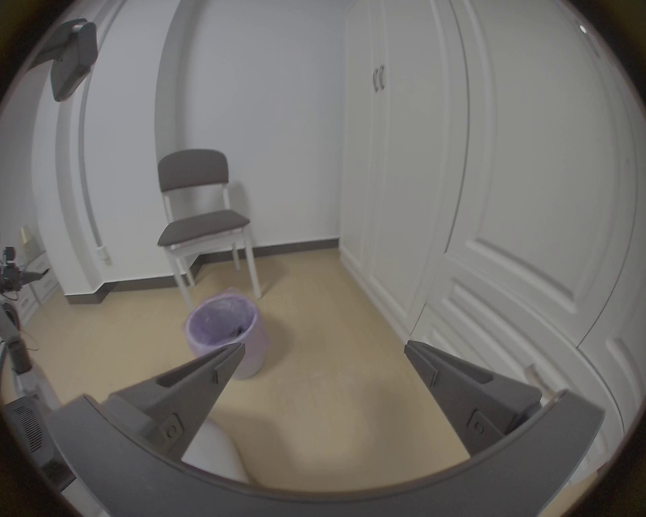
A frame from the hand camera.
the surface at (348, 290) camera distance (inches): 38.7
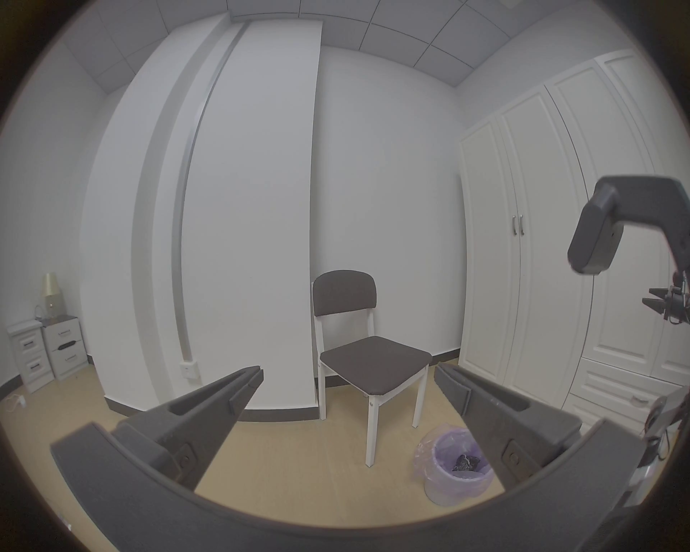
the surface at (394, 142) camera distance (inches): 46.3
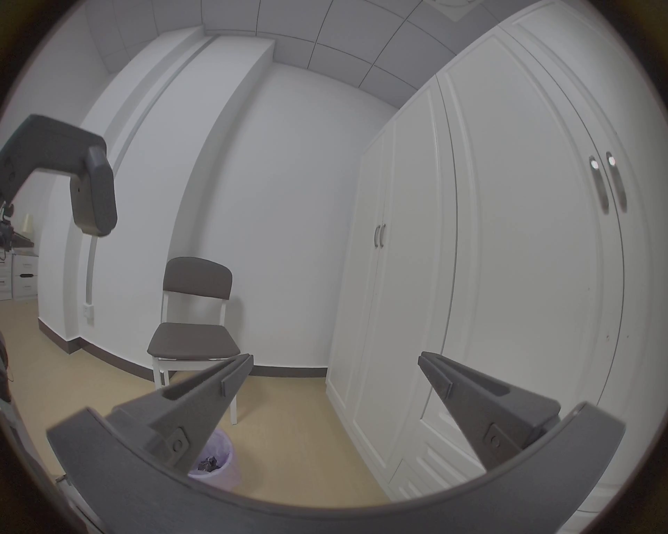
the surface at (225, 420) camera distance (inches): 25.6
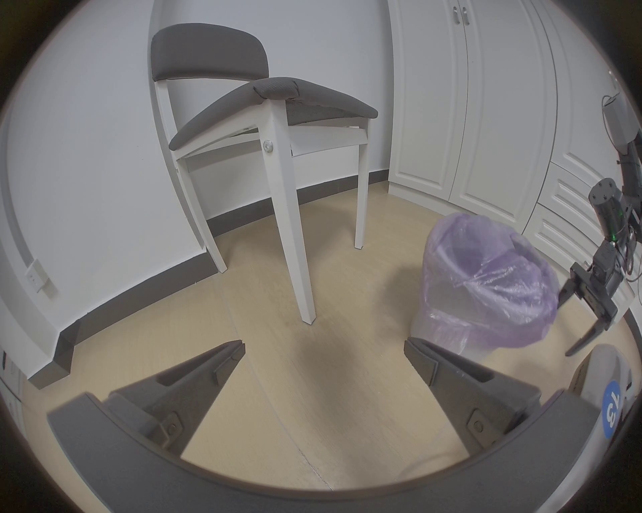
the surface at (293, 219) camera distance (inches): 9.2
